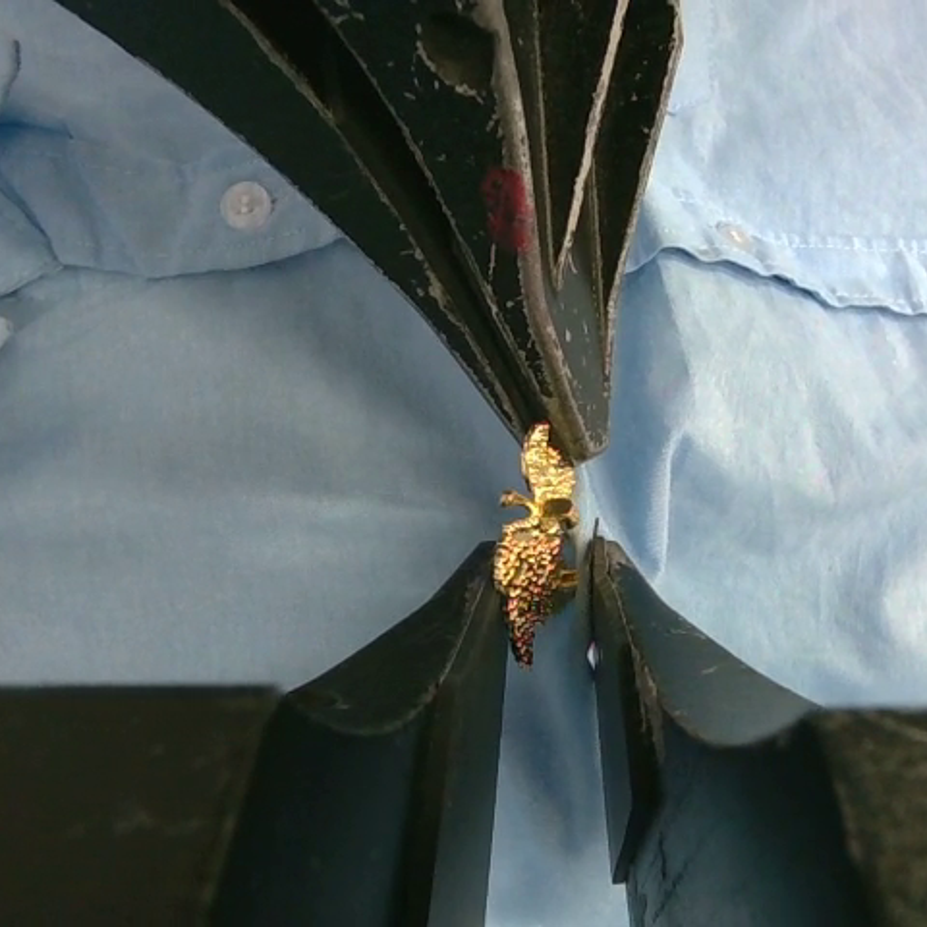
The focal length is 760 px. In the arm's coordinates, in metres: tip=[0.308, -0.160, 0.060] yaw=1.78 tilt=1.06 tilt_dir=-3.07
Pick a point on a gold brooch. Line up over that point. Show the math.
Gold brooch: pixel (530, 570)
Spot straight below the gripper: (547, 561)
Error right in the picture ≈ -0.008 m
Error up in the picture ≈ -0.002 m
Picture right, in the arm's axes = (cos(yaw), sin(yaw)) = (cos(1.78), sin(1.78)) = (-0.208, 0.978)
Picture up, in the arm's axes = (-sin(yaw), cos(yaw)) = (-0.978, -0.208)
Move = error right · picture right + error up · picture up = -0.008 · (-0.208, 0.978) + (-0.002) · (-0.978, -0.208) = (0.004, -0.007) m
Goal = tip + move = (0.308, -0.160) + (0.004, -0.007) = (0.312, -0.167) m
Length of the move = √(0.004² + (-0.007)²) = 0.008 m
Lined up before the move (within 0.02 m)? 0.008 < 0.02, so yes
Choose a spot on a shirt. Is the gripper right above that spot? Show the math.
Shirt: pixel (205, 458)
Spot straight below the gripper: (547, 561)
Error right in the picture ≈ -0.072 m
Error up in the picture ≈ 0.025 m
Picture right, in the arm's axes = (cos(yaw), sin(yaw)) = (cos(1.78), sin(1.78)) = (-0.208, 0.978)
Picture up, in the arm's axes = (-sin(yaw), cos(yaw)) = (-0.978, -0.208)
Move = error right · picture right + error up · picture up = -0.072 · (-0.208, 0.978) + 0.025 · (-0.978, -0.208) = (-0.009, -0.076) m
Goal = tip + move = (0.308, -0.160) + (-0.009, -0.076) = (0.299, -0.236) m
Length of the move = √((-0.009)² + (-0.076)²) = 0.077 m
Lined up (within 0.02 m)? 0.077 ≥ 0.02, so no
